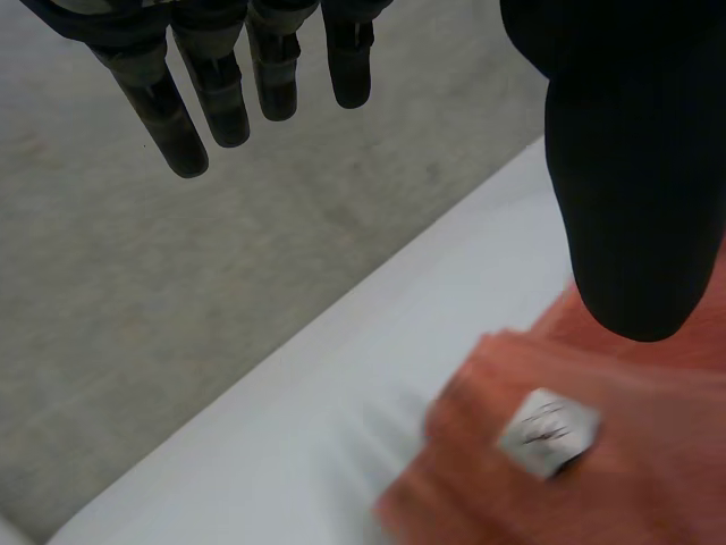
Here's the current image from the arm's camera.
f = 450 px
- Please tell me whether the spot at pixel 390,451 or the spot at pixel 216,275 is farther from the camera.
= spot at pixel 216,275
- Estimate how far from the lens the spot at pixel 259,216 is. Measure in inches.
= 25.9
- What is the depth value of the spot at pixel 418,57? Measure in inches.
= 28.8
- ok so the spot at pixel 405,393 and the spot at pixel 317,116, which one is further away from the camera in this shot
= spot at pixel 317,116
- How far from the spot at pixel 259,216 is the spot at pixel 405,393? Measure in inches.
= 15.7
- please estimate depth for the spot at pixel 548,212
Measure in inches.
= 19.2
